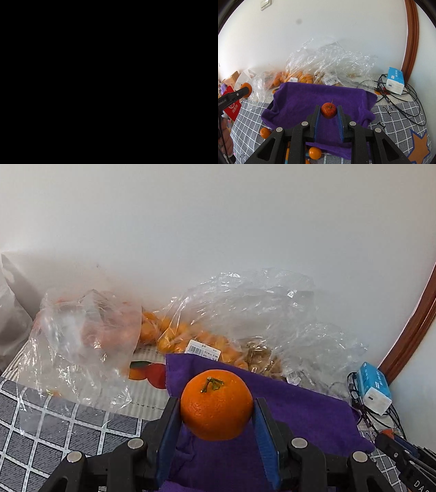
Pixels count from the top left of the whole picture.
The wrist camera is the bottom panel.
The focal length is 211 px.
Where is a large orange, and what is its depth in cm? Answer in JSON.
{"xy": [216, 403], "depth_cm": 10.0}
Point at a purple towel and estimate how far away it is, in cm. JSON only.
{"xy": [305, 413], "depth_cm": 34.5}
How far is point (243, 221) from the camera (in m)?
0.328
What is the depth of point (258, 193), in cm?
29.6
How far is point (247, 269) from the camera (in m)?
0.381
